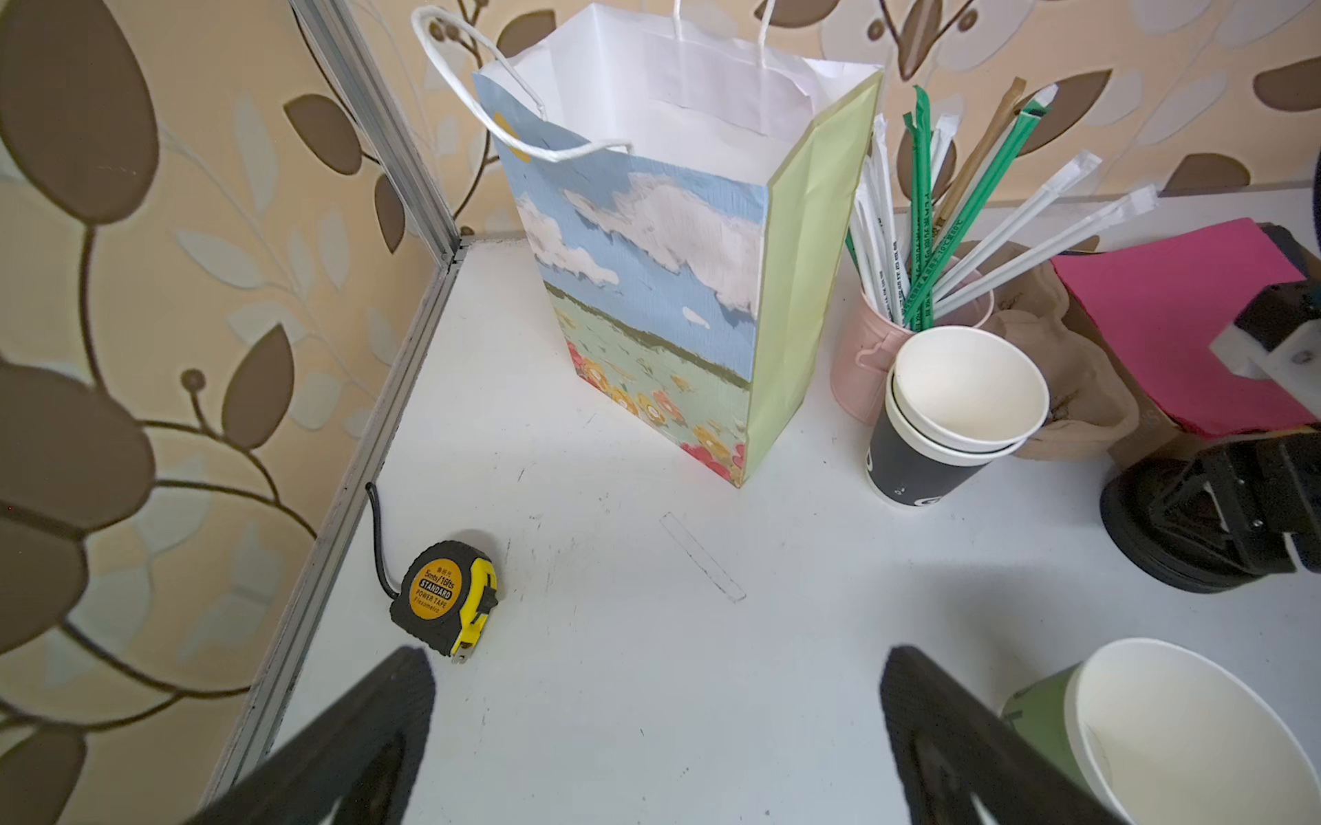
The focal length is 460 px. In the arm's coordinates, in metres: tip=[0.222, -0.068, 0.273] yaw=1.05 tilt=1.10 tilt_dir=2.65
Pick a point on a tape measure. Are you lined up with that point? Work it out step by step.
Tape measure: pixel (442, 606)
Spot straight below the gripper: (680, 745)
Gap right in the image ~ -0.173 m
Gap up in the image ~ 0.083 m
Image right, in the arm's axes = (cos(yaw), sin(yaw)) = (cos(1.05), sin(1.05)) = (0.498, 0.867)
Image up, in the arm's axes = (-sin(yaw), cos(yaw)) = (-0.867, 0.498)
Move = gap right * image right + gap up * image up = -0.173 * (0.498, 0.867) + 0.083 * (-0.867, 0.498) = (-0.158, -0.109) m
New position = tip + move = (0.222, -0.068) + (-0.158, -0.109) = (0.064, -0.177) m
Length of the move = sqrt((-0.158)**2 + (-0.109)**2) = 0.192 m
Lined up (within 0.02 m)? 0.192 >= 0.02, so no
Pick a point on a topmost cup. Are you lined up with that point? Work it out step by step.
Topmost cup: pixel (970, 388)
Spot straight below the gripper: (680, 745)
Gap right in the image ~ 0.198 m
Gap up in the image ~ 0.171 m
Image right, in the arm's axes = (cos(yaw), sin(yaw)) = (cos(1.05), sin(1.05)) = (0.498, 0.867)
Image up, in the arm's axes = (-sin(yaw), cos(yaw)) = (-0.867, 0.498)
Move = gap right * image right + gap up * image up = 0.198 * (0.498, 0.867) + 0.171 * (-0.867, 0.498) = (-0.050, 0.257) m
New position = tip + move = (0.222, -0.068) + (-0.050, 0.257) = (0.172, 0.189) m
Length of the move = sqrt((-0.050)**2 + 0.257**2) = 0.262 m
Lined up (within 0.02 m)? 0.262 >= 0.02, so no
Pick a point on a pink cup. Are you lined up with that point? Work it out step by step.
Pink cup: pixel (874, 339)
Spot straight below the gripper: (680, 745)
Gap right in the image ~ 0.164 m
Gap up in the image ~ 0.239 m
Image right, in the arm's axes = (cos(yaw), sin(yaw)) = (cos(1.05), sin(1.05)) = (0.498, 0.867)
Image up, in the arm's axes = (-sin(yaw), cos(yaw)) = (-0.867, 0.498)
Move = gap right * image right + gap up * image up = 0.164 * (0.498, 0.867) + 0.239 * (-0.867, 0.498) = (-0.126, 0.261) m
New position = tip + move = (0.222, -0.068) + (-0.126, 0.261) = (0.096, 0.193) m
Length of the move = sqrt((-0.126)**2 + 0.261**2) = 0.290 m
Lined up (within 0.02 m)? 0.290 >= 0.02, so no
